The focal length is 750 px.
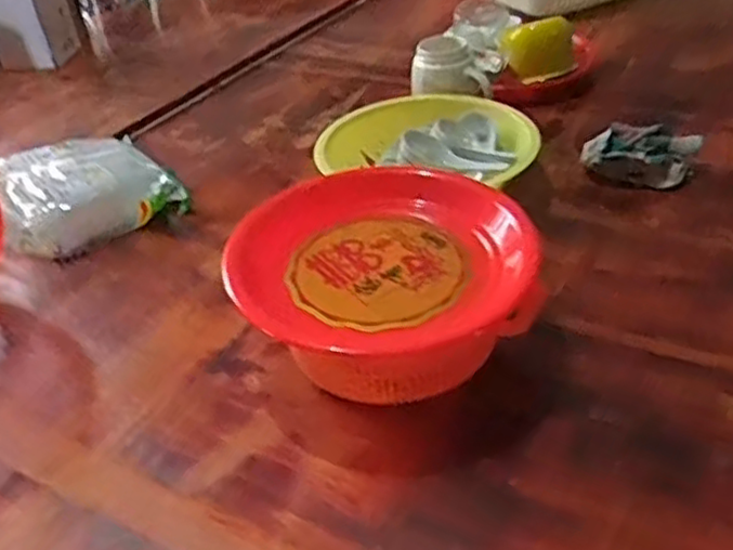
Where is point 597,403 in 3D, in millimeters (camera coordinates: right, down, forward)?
(185, 103, 598)

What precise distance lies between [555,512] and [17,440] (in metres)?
0.451

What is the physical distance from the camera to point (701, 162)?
2.718ft

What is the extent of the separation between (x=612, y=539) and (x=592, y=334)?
0.213 meters

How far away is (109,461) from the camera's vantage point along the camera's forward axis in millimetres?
610

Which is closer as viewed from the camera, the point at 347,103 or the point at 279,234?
the point at 279,234

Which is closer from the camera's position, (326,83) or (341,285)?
(341,285)

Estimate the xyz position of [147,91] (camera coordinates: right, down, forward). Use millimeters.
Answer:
(-345, -290, 1198)

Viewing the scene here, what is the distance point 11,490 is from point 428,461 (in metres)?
0.327

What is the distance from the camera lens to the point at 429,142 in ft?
2.728

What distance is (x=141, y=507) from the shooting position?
1.869ft

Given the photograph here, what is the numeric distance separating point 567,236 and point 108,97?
0.792m

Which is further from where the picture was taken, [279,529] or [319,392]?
[319,392]

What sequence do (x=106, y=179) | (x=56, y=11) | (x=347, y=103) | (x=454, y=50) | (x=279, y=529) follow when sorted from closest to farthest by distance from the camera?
(x=279, y=529) → (x=106, y=179) → (x=454, y=50) → (x=347, y=103) → (x=56, y=11)

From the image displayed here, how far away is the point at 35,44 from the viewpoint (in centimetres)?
130.7

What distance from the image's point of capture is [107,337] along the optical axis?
2.466 ft

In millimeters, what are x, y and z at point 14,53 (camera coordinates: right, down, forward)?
(-611, -385, 1322)

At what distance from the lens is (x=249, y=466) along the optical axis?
22.95 inches

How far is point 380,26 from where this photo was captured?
136.9 centimetres

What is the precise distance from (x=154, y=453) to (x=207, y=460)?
49 millimetres

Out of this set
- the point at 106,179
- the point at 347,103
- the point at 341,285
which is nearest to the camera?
the point at 341,285

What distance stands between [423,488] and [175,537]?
18.2cm

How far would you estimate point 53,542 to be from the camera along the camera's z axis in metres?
0.553
